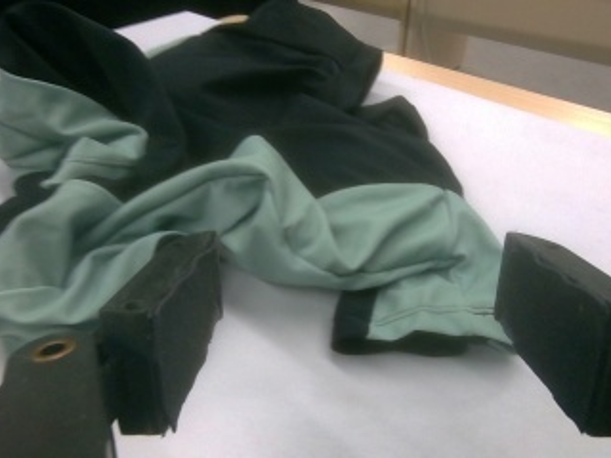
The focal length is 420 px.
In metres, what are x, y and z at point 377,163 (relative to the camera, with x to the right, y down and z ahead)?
(0.046, -0.042, 0.266)

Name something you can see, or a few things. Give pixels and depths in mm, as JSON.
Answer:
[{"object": "soft hemmed sleeve", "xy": [405, 315], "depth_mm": 189}]

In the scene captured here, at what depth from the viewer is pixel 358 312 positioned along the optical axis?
0.637 ft

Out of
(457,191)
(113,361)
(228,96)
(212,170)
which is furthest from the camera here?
(228,96)

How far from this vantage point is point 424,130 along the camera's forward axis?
325mm

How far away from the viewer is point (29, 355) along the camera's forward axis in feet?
0.207

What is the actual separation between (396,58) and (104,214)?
1.419 ft

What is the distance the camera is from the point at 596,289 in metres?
0.070

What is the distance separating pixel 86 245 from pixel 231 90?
0.163m

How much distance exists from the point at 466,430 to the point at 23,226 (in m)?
0.215

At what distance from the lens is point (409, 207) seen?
8.13 inches

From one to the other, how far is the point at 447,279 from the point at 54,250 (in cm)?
19.1

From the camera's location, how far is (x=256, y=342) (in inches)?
7.82

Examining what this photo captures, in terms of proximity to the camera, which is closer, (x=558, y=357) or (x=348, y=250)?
(x=558, y=357)

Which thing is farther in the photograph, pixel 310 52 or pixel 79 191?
pixel 310 52

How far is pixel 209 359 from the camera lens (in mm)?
193

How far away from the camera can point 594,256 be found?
0.233 metres

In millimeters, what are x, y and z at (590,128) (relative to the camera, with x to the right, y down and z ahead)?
(276, -97, 388)
